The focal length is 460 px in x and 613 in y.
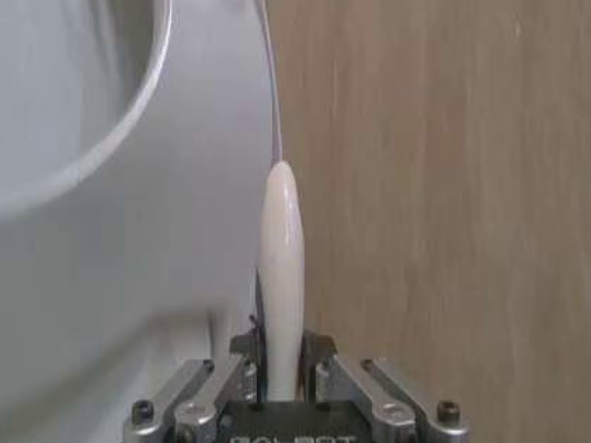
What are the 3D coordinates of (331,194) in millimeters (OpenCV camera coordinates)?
(41, -25, 549)

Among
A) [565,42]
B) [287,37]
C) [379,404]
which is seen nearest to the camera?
[379,404]

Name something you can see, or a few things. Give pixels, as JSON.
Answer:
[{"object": "white handle", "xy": [281, 250]}]

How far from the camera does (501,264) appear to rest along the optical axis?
0.44m

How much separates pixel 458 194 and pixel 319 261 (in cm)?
17.0

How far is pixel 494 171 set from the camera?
17.70 inches

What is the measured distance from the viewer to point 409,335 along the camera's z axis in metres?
0.49

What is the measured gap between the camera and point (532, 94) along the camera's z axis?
435mm

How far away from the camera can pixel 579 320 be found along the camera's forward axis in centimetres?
40.6

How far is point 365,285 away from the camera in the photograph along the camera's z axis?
1.702 ft

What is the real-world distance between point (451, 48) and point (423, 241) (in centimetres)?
15.3

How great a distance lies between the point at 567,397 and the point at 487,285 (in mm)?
94

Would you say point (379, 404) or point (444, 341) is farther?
point (444, 341)

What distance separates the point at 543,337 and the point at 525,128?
0.471 feet

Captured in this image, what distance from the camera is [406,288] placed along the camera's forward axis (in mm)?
493

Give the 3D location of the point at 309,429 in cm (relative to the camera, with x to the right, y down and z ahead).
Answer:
(0.3, 4.4, 13.1)

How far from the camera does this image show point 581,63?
0.41 meters

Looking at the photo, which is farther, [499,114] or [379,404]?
[499,114]
